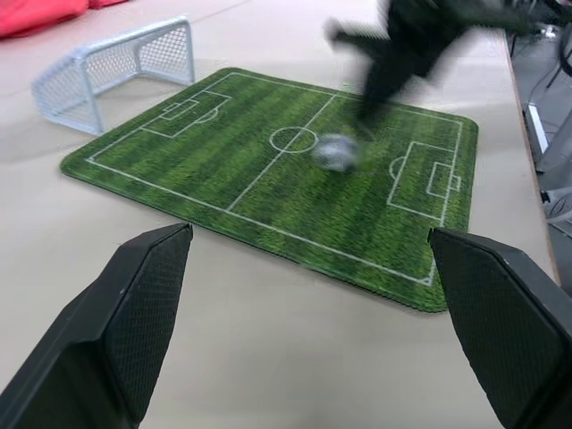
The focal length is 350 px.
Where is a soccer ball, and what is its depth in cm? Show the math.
Pixel: (334, 152)
Edges: (313, 148), (358, 156)
Size in the image = √((358 - 313)² + (156 - 148)²) = 46 px
Physical size ≈ 3.0 cm
Depth = focal length · physical size / size in the image = 350 · 3.0 / 46 = 22.8 cm
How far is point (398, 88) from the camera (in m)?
0.19
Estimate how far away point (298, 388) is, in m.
0.12
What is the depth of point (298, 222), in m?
0.18
